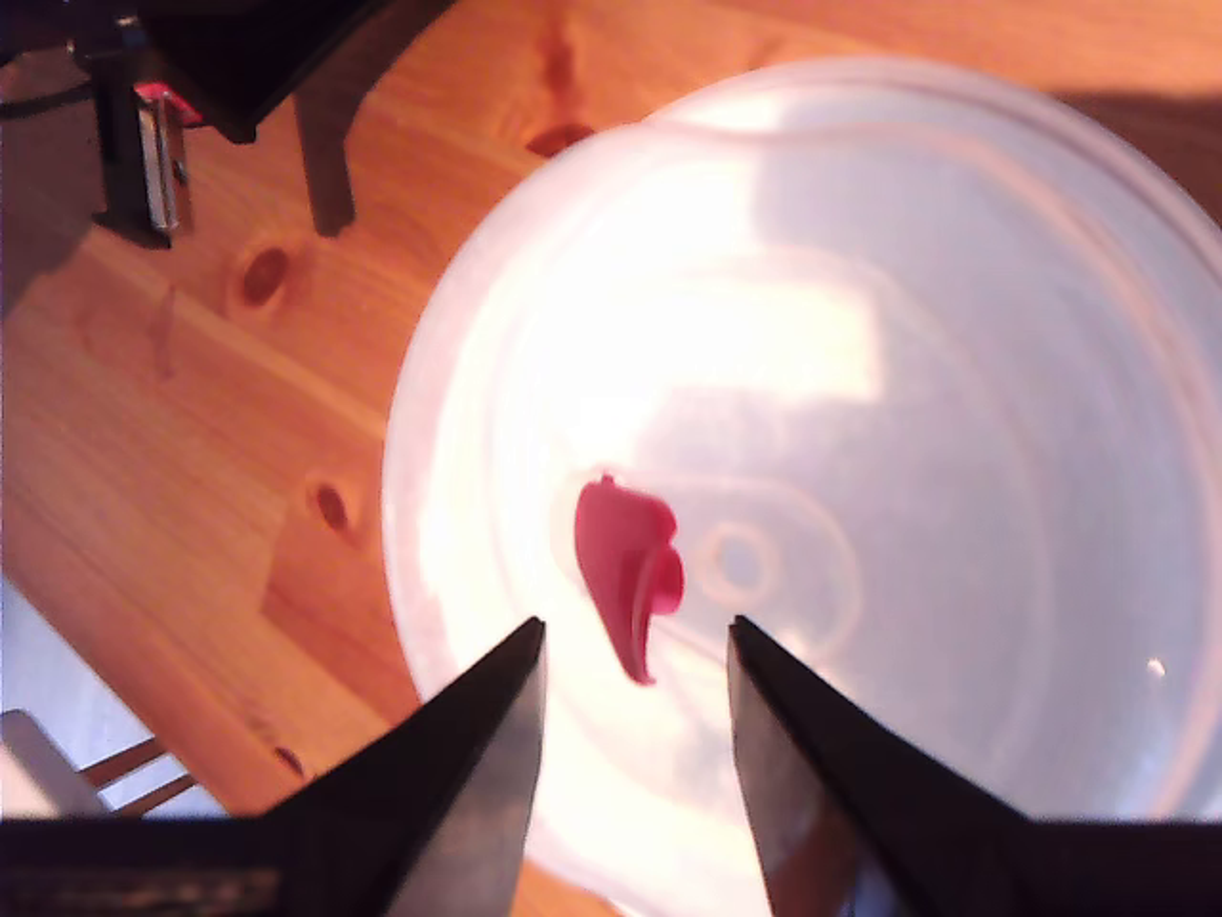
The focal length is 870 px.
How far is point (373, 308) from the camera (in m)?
0.280
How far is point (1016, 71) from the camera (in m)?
0.180
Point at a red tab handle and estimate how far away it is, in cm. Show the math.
Pixel: (632, 570)
Endpoints: (618, 484), (647, 684)
Size in pixels = √((647 - 618)² + (684 - 484)²) = 202 px
True size ≈ 5.2 cm
Depth = focal length · true size / size in pixels = 870 · 5.2 / 202 = 22.4 cm
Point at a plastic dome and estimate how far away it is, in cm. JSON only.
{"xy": [860, 381], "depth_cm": 19.4}
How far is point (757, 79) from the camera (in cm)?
20.2
